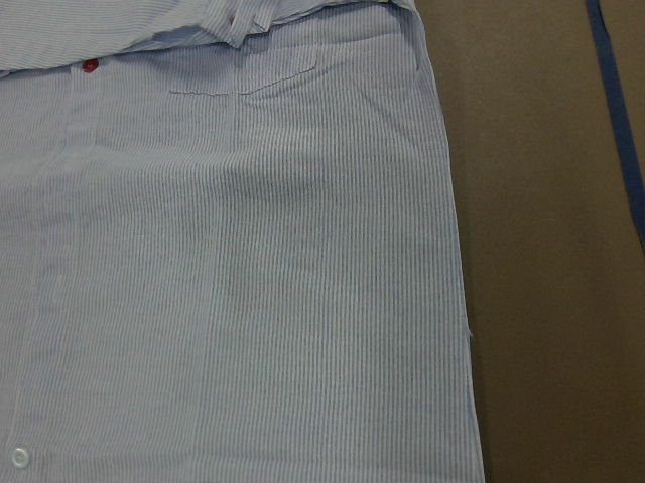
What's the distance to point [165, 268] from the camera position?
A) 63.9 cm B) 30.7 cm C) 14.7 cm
B
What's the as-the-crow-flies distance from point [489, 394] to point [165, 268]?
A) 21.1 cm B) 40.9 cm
A
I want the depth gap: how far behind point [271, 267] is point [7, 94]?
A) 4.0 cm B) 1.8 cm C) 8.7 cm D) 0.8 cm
C
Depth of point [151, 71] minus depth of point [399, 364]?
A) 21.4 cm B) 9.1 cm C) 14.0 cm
B
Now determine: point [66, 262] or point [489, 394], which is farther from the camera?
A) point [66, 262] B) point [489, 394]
A
